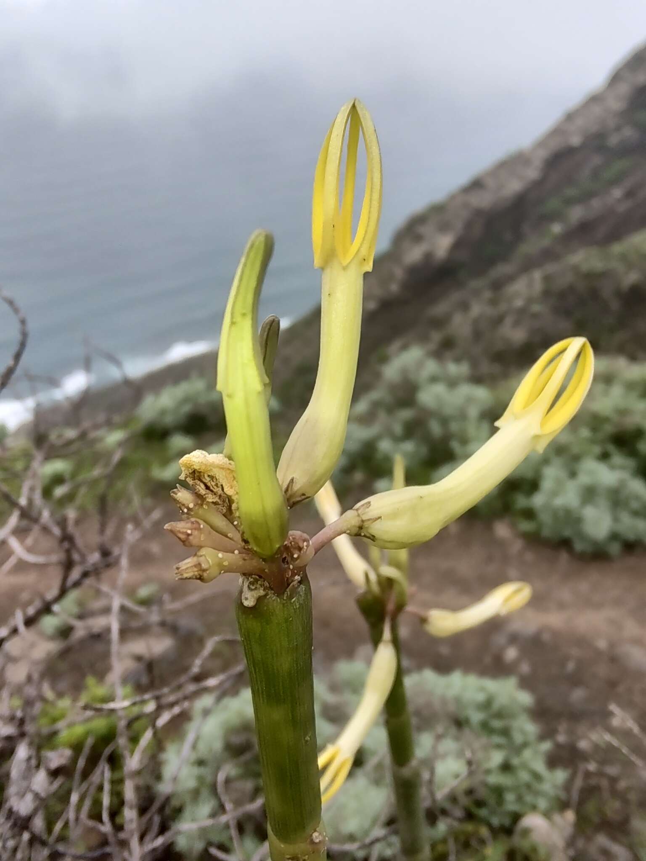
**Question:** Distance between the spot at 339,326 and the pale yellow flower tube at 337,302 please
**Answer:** Approx. 0.5 cm

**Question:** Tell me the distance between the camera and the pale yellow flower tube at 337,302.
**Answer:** Approx. 12.8 cm

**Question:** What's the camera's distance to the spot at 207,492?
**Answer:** Approx. 11.7 cm

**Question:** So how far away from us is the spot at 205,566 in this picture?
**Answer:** Approx. 11.5 cm

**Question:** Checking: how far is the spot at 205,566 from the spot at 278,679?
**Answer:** Approx. 2.0 cm

